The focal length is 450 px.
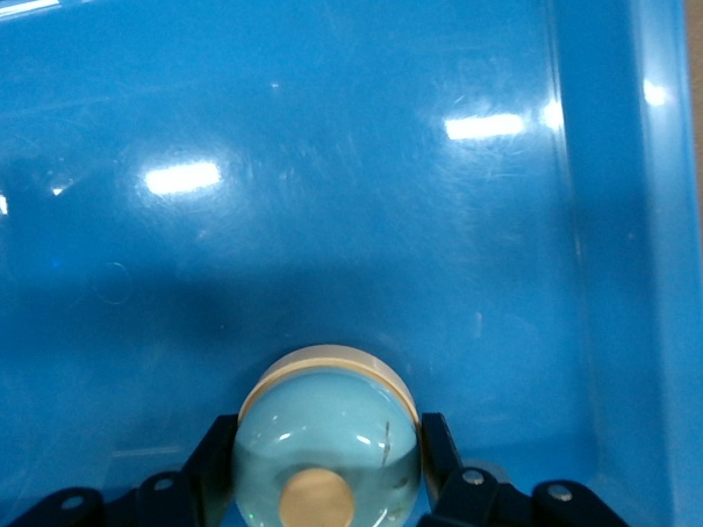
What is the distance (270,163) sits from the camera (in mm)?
162

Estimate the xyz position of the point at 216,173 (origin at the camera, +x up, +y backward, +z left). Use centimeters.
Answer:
(3.3, -16.5, 4.9)

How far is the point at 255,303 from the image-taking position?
17.0 centimetres

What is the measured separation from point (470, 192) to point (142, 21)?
0.432 ft

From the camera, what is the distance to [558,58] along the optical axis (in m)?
0.147

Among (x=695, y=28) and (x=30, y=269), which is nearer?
(x=695, y=28)

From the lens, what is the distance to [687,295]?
0.413 ft

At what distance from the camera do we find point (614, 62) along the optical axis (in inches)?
5.02

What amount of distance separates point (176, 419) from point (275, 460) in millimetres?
76

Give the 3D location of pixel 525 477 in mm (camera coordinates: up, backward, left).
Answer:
(-82, -168, -66)

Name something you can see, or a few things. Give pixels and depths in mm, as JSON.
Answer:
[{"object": "tray floor", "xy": [335, 163], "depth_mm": 160}, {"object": "blue bell", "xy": [328, 447], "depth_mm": 122}]

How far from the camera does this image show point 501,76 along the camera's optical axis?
15.1cm

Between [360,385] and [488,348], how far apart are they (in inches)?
2.22

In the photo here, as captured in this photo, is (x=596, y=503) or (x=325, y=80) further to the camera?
(x=325, y=80)

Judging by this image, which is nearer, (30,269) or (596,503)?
(596,503)

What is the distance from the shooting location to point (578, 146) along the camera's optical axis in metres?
0.146

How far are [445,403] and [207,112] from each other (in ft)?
0.454

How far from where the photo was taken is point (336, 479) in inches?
4.67
